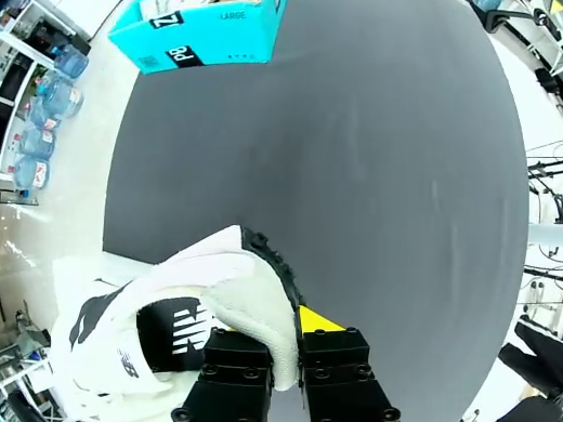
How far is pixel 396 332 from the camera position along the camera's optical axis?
0.33 m

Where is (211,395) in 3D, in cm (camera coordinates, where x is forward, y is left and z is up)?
(5.1, 2.2, -5.6)

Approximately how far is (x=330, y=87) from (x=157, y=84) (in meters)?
0.34

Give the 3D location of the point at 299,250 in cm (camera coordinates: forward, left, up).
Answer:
(34.2, -2.7, -6.0)

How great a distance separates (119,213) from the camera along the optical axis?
0.36 metres

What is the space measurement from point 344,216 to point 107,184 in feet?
1.49

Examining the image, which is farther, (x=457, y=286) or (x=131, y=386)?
(x=457, y=286)

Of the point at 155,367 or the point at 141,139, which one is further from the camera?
the point at 141,139

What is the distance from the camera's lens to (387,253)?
0.34 m

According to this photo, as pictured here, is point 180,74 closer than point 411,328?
No

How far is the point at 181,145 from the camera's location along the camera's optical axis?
35.9cm

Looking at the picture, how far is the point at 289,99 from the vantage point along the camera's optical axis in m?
0.35

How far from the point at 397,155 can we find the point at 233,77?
0.32m

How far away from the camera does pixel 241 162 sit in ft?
1.16

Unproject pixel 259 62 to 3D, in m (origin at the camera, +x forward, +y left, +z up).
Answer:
(0.358, 0.042, 0.276)

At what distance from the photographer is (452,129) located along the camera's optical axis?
0.34 metres

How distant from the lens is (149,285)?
9.2 cm

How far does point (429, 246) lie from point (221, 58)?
0.50 meters

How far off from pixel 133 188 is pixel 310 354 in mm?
417

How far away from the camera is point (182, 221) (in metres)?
0.35

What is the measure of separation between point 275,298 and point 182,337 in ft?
0.23
